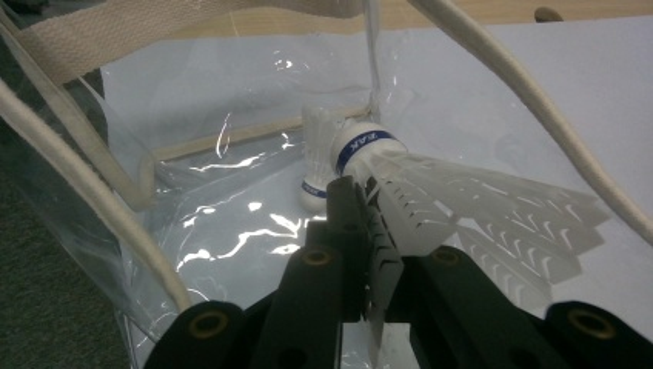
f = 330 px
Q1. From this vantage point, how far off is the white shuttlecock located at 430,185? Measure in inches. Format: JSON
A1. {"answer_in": 4.8}

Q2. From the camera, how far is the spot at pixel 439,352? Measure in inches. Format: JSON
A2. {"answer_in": 2.5}

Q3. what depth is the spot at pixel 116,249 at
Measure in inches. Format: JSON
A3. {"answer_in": 9.4}

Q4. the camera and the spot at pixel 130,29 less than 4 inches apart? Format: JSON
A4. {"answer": false}

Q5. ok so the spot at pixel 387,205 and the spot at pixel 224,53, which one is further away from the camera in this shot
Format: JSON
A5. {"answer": "spot at pixel 224,53"}

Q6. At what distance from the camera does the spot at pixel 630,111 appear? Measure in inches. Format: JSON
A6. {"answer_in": 16.2}

